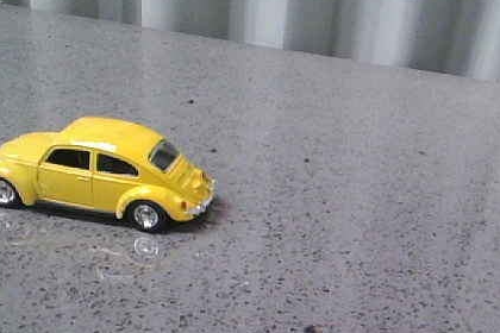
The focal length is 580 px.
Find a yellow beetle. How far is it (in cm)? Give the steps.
Position in the image: (110, 165)
Edge pixels: (90, 208), (105, 118)
Apparent span = sqrt((105 - 90)**2 + (208 - 118)**2) = 91 px
True span ~ 4.5 cm
Distance from the camera = focal length * true span / apparent span = 580 * 4.5 / 91 = 28.7 cm
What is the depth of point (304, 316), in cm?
23.9
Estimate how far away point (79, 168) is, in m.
0.269
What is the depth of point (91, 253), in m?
0.257
